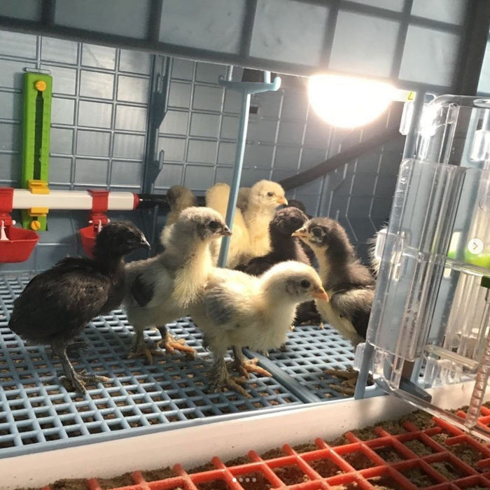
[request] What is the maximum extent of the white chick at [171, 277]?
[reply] 152 millimetres.
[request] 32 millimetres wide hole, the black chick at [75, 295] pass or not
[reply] No.
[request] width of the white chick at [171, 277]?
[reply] 68 millimetres.
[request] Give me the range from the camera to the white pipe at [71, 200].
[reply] 961 millimetres.
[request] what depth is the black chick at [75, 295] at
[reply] 748 millimetres.
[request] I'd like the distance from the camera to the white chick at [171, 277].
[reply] 804 millimetres.
